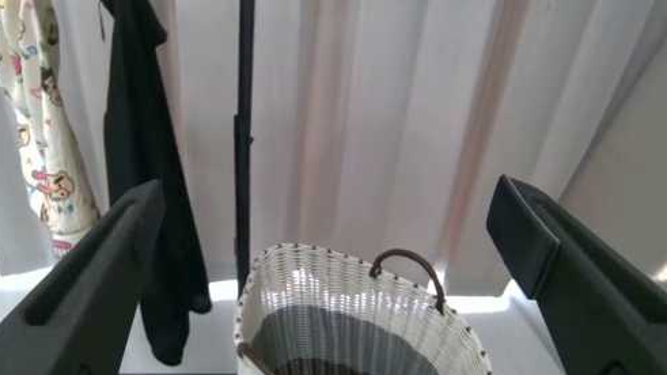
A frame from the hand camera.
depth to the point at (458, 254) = 130 centimetres
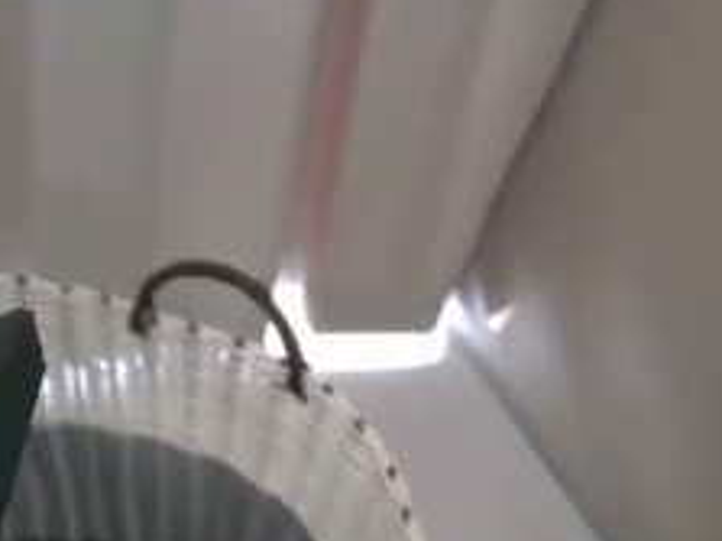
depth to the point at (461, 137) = 130 centimetres
